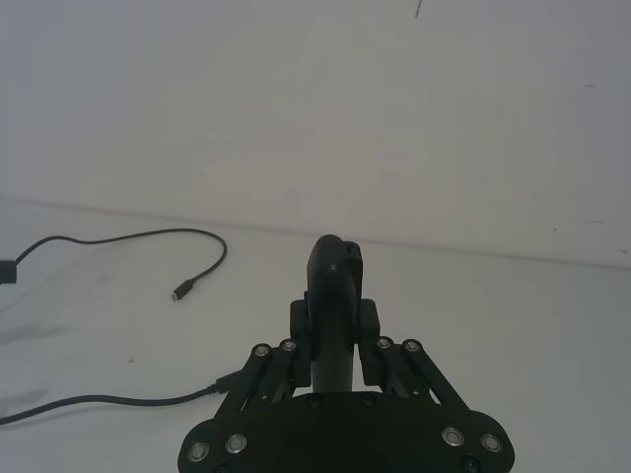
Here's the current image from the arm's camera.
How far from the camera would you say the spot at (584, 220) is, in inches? around 22.7 in
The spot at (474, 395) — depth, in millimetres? around 382 mm
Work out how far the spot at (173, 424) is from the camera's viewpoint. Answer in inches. around 13.7 in
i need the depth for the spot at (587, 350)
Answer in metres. around 0.444 m
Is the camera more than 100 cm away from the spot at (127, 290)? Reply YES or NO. NO
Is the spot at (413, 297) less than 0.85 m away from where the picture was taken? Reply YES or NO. YES
